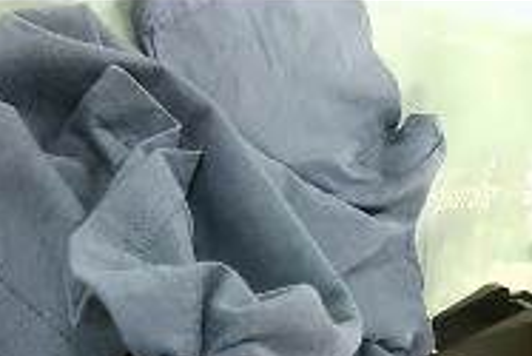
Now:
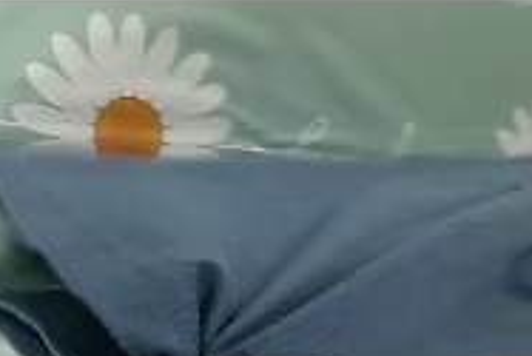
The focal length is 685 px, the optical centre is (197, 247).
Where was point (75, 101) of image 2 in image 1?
out of view
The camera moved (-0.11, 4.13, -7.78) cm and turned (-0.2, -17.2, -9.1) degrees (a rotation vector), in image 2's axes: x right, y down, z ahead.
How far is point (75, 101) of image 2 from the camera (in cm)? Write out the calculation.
Same point in image 1: out of view, so can't triangulate
Estimated depth ≈ 33.7 cm
